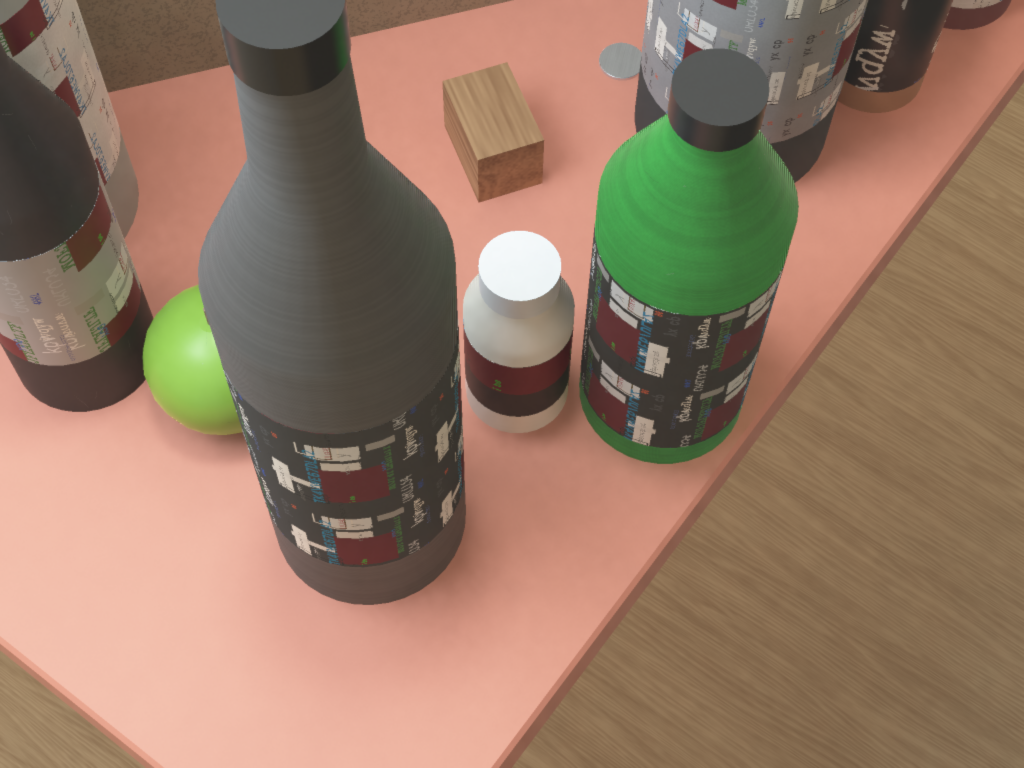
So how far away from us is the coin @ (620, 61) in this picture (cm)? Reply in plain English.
74.1cm from the camera.
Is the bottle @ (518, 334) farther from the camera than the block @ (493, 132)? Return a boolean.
false
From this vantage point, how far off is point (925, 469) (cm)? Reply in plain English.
Somewhere near 152.4cm.
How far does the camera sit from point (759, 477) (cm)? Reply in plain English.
Roughly 151.8cm from the viewpoint.
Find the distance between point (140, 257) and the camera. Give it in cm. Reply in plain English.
Point (140, 257) sits about 69.0cm away.
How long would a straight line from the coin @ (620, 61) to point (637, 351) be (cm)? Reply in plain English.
I'd say 21.7cm.
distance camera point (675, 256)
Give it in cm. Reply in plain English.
It's roughly 51.9cm from the lens.
